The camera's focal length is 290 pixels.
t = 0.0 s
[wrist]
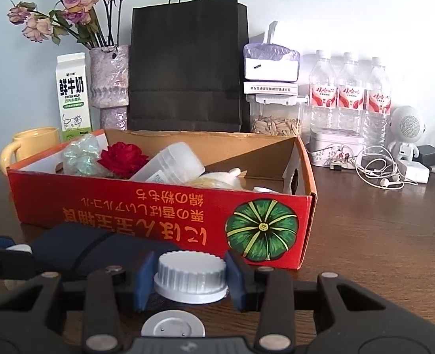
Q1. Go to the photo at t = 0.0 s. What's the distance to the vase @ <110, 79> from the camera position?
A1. Approximately 619 millimetres

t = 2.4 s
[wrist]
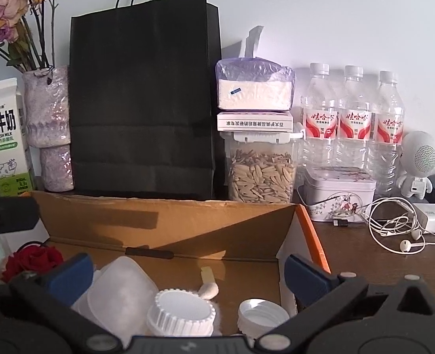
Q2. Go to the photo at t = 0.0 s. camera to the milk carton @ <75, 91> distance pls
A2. Approximately 607 millimetres

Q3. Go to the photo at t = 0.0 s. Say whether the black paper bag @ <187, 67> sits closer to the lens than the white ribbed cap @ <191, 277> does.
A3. No

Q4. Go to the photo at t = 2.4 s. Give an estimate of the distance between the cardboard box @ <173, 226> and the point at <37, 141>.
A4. Approximately 343 millimetres

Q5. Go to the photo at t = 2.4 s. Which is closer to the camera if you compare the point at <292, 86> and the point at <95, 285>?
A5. The point at <95, 285>

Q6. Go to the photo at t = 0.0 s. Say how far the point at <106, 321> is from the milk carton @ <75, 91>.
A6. Approximately 667 millimetres

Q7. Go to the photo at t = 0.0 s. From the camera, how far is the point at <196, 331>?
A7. Approximately 166 millimetres

